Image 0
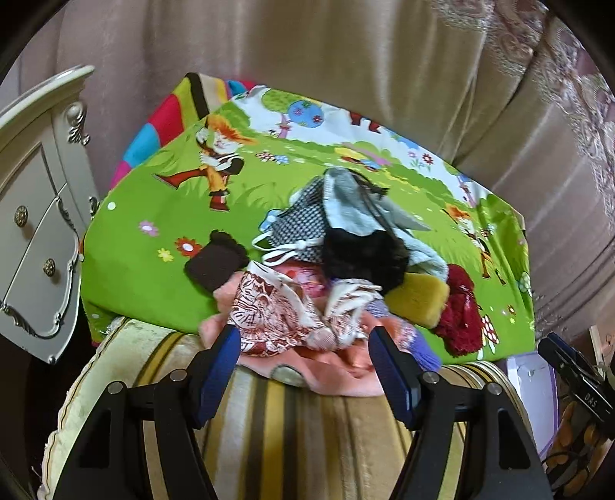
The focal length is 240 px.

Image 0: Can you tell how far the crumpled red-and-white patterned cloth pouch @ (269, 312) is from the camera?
14.4 cm.
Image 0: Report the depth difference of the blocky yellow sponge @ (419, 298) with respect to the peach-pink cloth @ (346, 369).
5.7 cm.
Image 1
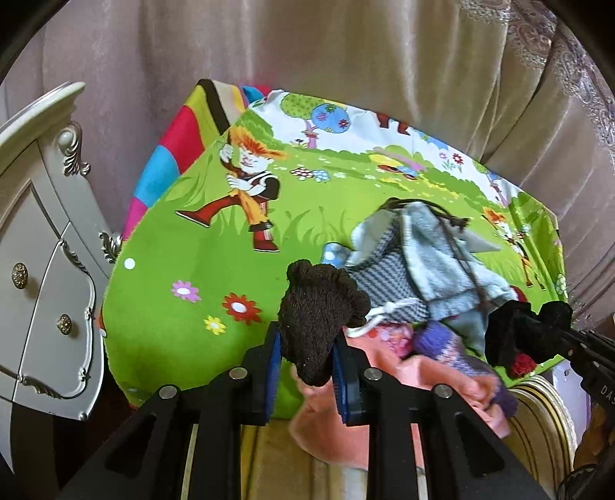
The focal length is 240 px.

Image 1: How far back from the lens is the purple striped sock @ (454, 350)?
15.5 cm.
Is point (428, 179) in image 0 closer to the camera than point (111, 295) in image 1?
Nope.
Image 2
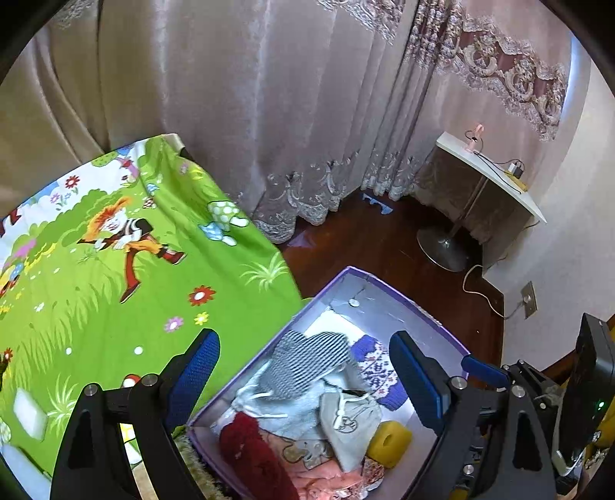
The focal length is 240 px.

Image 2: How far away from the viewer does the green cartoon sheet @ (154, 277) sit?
27.9 cm.
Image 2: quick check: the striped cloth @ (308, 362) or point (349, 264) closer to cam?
The striped cloth @ (308, 362).
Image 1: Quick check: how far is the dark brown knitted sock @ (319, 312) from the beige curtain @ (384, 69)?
56.8 cm.
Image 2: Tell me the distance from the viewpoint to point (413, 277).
123.1 cm.
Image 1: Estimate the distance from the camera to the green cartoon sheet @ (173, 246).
19.0 cm.
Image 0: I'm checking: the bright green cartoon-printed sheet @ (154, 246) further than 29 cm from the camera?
Nope.
